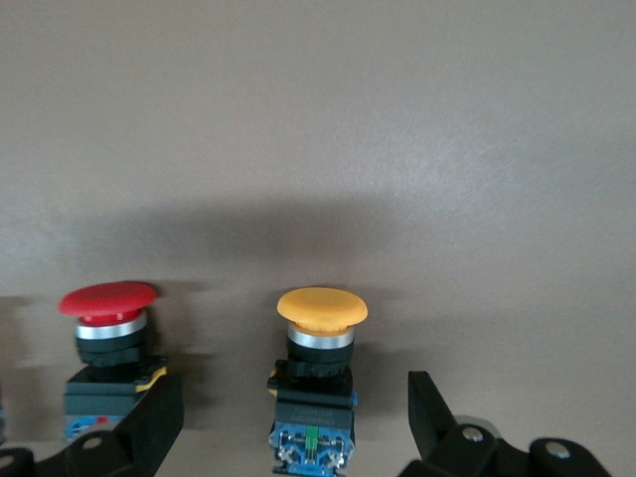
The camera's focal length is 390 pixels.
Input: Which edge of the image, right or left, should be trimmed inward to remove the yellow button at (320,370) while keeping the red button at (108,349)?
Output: right
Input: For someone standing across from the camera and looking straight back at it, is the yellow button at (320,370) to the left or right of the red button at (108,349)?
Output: left
